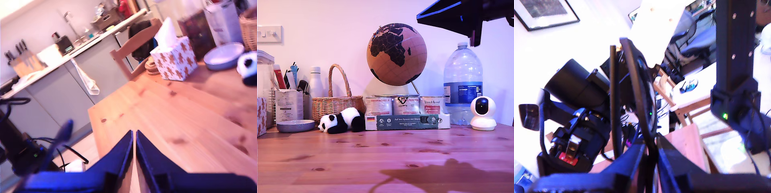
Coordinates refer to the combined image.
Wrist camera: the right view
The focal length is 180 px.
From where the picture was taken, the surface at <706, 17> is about 265.0 centimetres away.
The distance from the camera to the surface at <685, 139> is 53.9 centimetres.
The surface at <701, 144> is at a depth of 50.0 centimetres.
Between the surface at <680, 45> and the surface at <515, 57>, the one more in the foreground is the surface at <515, 57>.
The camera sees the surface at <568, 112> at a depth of 26.2 centimetres.
